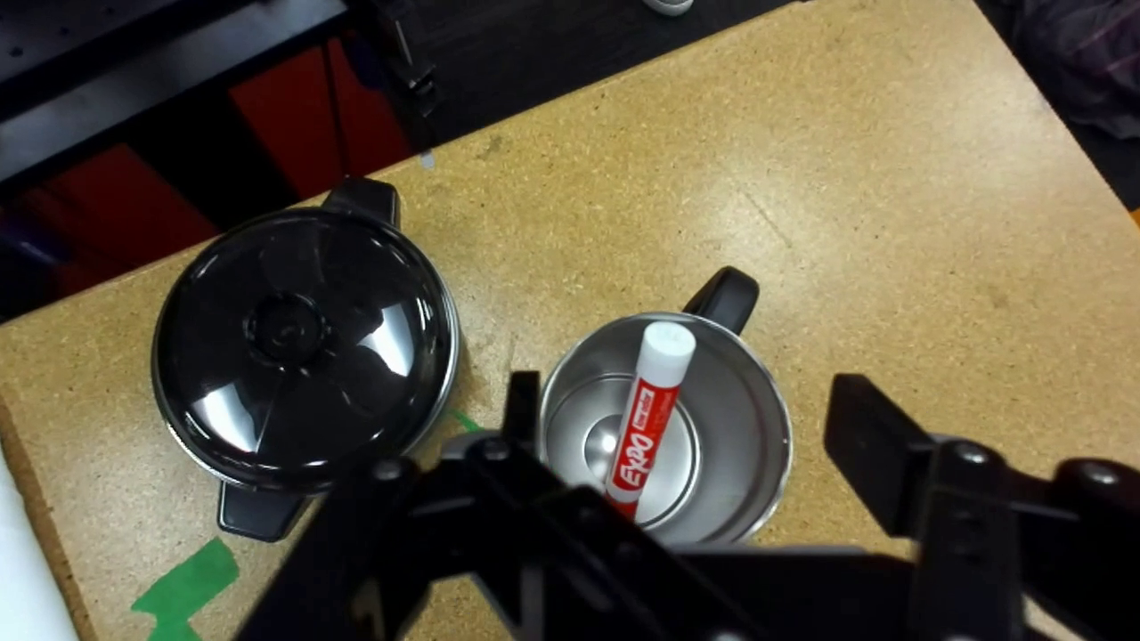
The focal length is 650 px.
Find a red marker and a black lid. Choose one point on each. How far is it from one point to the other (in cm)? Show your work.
Red marker: at (666, 339), depth ≈ 22.8 cm
Black lid: at (303, 363), depth ≈ 24.6 cm
Offset across the image ≈ 13.5 cm
Depth offset = 24.6 - 22.8 = 1.8 cm
Total distance = √(offset across the image² + depth offset²) = √(13.5² + 1.8²) = 13.6 cm
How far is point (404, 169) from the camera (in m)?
0.361
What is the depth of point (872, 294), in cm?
36.4
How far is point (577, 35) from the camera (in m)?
1.279
